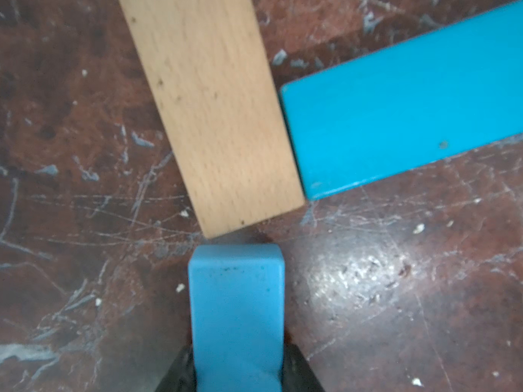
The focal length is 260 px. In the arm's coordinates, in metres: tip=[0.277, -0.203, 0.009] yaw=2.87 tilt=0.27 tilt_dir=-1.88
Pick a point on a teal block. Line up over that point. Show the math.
Teal block: pixel (427, 93)
Where the gripper would land: (239, 357)
Gap right in the image ≈ 0.048 m
Gap up in the image ≈ 0.084 m
Image right, in the arm's axes = (cos(yaw), sin(yaw)) = (cos(2.87), sin(2.87)) = (-0.963, 0.268)
Image up, in the arm's axes = (-sin(yaw), cos(yaw)) = (-0.268, -0.963)
Move = gap right * image right + gap up * image up = 0.048 * (-0.963, 0.268) + 0.084 * (-0.268, -0.963) = (-0.069, -0.068) m
Goal = tip + move = (0.277, -0.203) + (-0.069, -0.068) = (0.208, -0.271) m
Distance to move = sqrt((-0.069)^2 + (-0.068)^2) = 0.097 m
Already lined up (within 0.02 m)? 0.097 >= 0.02, so no
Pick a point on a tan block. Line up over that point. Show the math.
Tan block: pixel (215, 105)
Where the gripper would land: (239, 357)
Gap right in the image ≈ -0.006 m
Gap up in the image ≈ 0.081 m
Image right, in the arm's axes = (cos(yaw), sin(yaw)) = (cos(2.87), sin(2.87)) = (-0.963, 0.268)
Image up, in the arm's axes = (-sin(yaw), cos(yaw)) = (-0.268, -0.963)
Move = gap right * image right + gap up * image up = -0.006 * (-0.963, 0.268) + 0.081 * (-0.268, -0.963) = (-0.016, -0.080) m
Goal = tip + move = (0.277, -0.203) + (-0.016, -0.080) = (0.261, -0.283) m
Distance to move = sqrt((-0.016)^2 + (-0.080)^2) = 0.082 m
Already lined up (within 0.02 m)? 0.082 >= 0.02, so no
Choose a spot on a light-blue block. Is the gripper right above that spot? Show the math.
Light-blue block: pixel (234, 322)
Where the gripper would land: (239, 357)
Gap right in the image ≈ -0.001 m
Gap up in the image ≈ 0.023 m
Image right, in the arm's axes = (cos(yaw), sin(yaw)) = (cos(2.87), sin(2.87)) = (-0.963, 0.268)
Image up, in the arm's axes = (-sin(yaw), cos(yaw)) = (-0.268, -0.963)
Move = gap right * image right + gap up * image up = -0.001 * (-0.963, 0.268) + 0.023 * (-0.268, -0.963) = (-0.005, -0.022) m
Goal = tip + move = (0.277, -0.203) + (-0.005, -0.022) = (0.272, -0.225) m
Distance to move = sqrt((-0.005)^2 + (-0.022)^2) = 0.023 m
Lined up (within 0.02 m)? 0.023 >= 0.02, so no
